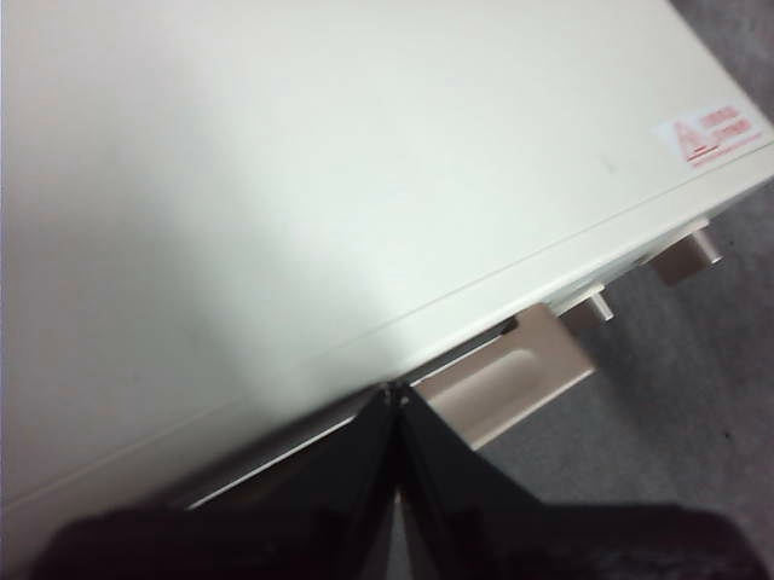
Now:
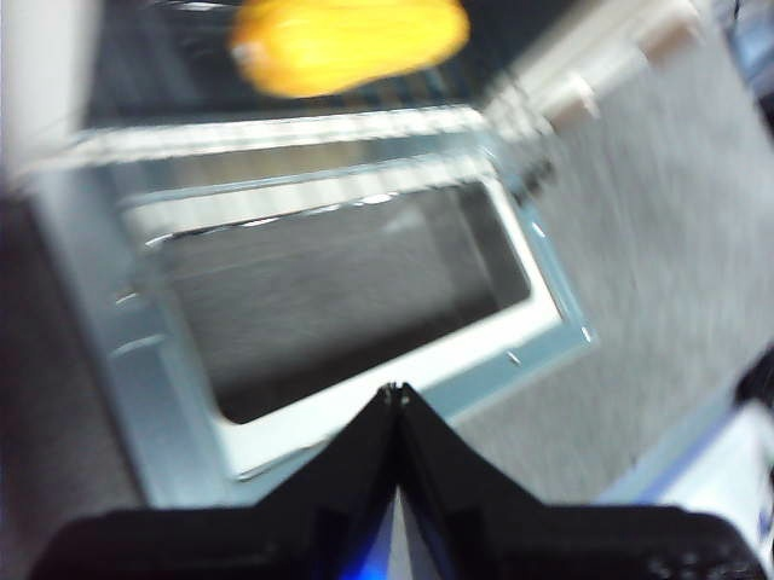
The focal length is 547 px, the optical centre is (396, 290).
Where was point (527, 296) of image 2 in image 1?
hidden
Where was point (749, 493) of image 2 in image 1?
out of view
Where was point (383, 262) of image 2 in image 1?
hidden
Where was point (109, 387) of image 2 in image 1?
out of view
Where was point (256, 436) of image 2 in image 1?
out of view
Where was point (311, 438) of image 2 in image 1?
out of view
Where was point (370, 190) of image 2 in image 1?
hidden
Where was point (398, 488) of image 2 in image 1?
on the gripper
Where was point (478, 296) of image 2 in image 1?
hidden
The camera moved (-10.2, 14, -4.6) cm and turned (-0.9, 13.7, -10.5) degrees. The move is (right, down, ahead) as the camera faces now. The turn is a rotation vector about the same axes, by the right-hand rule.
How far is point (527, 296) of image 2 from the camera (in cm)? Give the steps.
In image 1: hidden, so can't triangulate
Depth by eye: about 37.6 cm
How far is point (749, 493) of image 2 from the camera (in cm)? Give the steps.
In image 1: out of view, so can't triangulate
Depth by eye: about 51.4 cm
